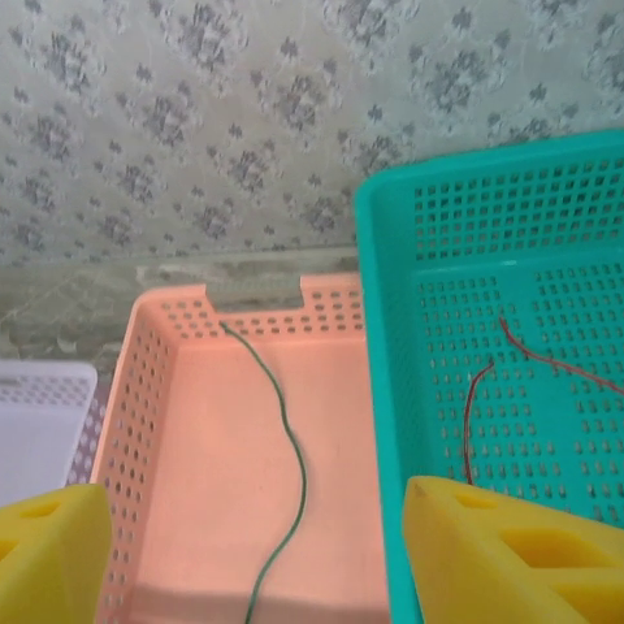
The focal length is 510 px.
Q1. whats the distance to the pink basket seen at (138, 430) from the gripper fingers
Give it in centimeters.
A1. 34.3 centimeters

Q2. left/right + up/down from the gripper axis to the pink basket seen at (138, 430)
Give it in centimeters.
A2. left by 9.2 centimeters; down by 19.4 centimeters

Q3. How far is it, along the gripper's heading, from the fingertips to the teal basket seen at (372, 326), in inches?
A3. 9.3 inches

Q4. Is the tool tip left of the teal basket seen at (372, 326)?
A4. yep

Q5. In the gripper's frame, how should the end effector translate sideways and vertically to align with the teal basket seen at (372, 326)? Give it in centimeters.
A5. right by 8.2 centimeters; down by 8.3 centimeters

